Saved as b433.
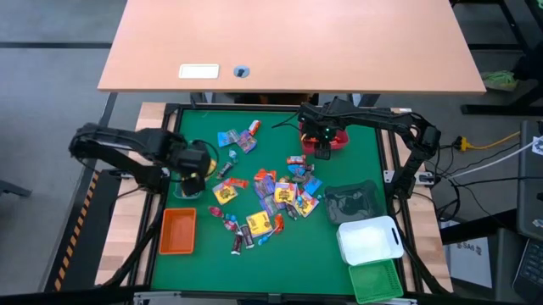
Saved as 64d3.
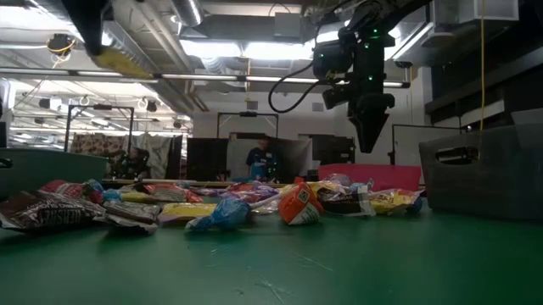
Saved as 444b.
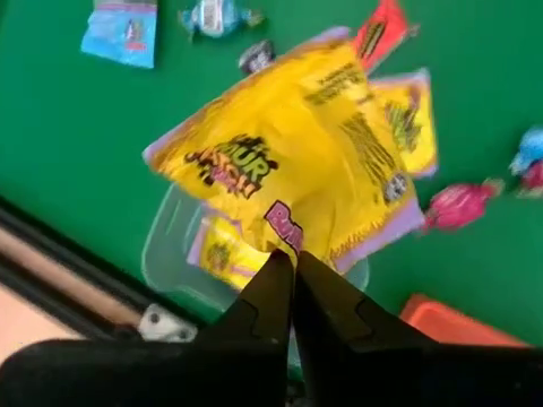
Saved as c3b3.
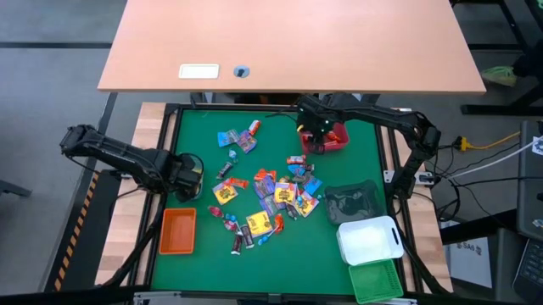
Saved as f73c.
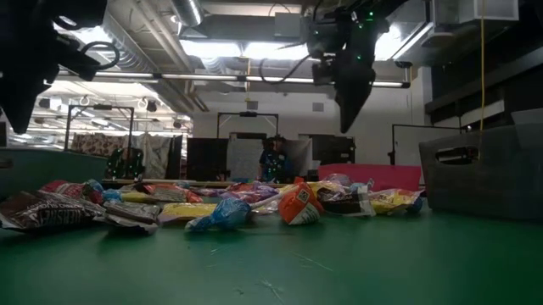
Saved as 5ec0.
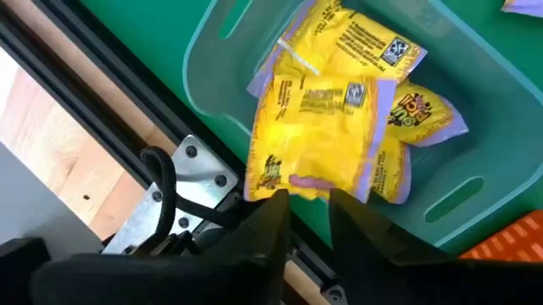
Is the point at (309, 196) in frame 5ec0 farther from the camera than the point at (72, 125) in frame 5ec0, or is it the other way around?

Probably the point at (72, 125) in frame 5ec0.

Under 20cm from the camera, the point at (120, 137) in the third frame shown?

No

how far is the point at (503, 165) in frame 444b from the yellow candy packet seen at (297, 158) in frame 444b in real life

They're about 25.4cm apart.

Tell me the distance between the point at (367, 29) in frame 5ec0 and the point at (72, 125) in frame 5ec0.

My estimate is 26.1cm.

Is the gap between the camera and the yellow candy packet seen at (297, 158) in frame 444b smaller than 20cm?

Yes

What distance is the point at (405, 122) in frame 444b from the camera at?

Its depth is about 28.5cm.

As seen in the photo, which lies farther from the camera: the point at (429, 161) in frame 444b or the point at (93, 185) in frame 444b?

I think the point at (93, 185) in frame 444b.

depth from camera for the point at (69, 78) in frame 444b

It's about 32.6cm away.

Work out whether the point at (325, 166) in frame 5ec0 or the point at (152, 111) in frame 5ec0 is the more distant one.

I'd go with the point at (152, 111) in frame 5ec0.

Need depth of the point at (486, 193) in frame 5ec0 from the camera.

Around 17.2cm.

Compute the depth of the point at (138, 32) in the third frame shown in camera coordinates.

Roughly 30.0cm.

